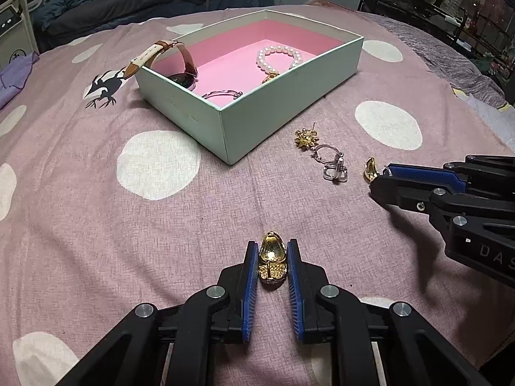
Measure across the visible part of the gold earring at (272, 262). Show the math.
True span ≈ 3.0 cm
Edge pixels: (272, 231), (272, 287)
Span in the image = 287 - 231 = 56 px
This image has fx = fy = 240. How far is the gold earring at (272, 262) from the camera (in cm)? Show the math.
Depth = focal length · true span / span in the image = 240 · 3.0 / 56 = 12.9 cm
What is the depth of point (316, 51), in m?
0.263
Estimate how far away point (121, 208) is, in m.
0.130
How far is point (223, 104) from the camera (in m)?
0.206
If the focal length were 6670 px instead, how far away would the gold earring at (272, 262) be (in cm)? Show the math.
Depth = focal length · true span / span in the image = 6670 · 3.0 / 56 = 357.3 cm
